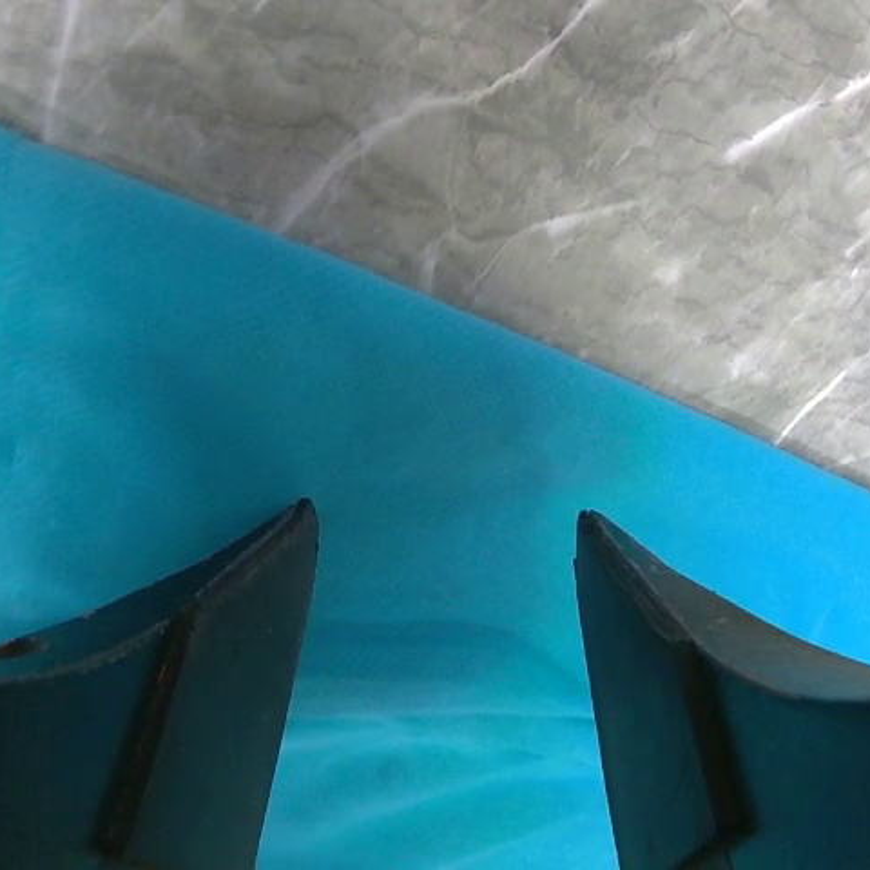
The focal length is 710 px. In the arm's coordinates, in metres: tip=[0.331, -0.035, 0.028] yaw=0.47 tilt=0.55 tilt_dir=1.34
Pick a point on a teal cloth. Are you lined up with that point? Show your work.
Teal cloth: at (131, 370)
Going straight down, the gripper lands at: (422, 489)
Error right in the image ≈ -0.054 m
Error up in the image ≈ 0.037 m
Image right, in the arm's axes = (cos(yaw), sin(yaw)) = (cos(0.47), sin(0.47)) = (0.892, 0.453)
Image up, in the arm's axes = (-sin(yaw), cos(yaw)) = (-0.453, 0.892)
Move = error right × image right + error up × image up = -0.054 × (0.892, 0.453) + 0.037 × (-0.453, 0.892) = (-0.065, 0.009) m
Target = tip + move = (0.331, -0.035) + (-0.065, 0.009) = (0.266, -0.026) m
Distance to move = √((-0.065)² + 0.009²) = 0.066 m
Lined up (within 0.02 m)? 0.066 ≥ 0.02, so no
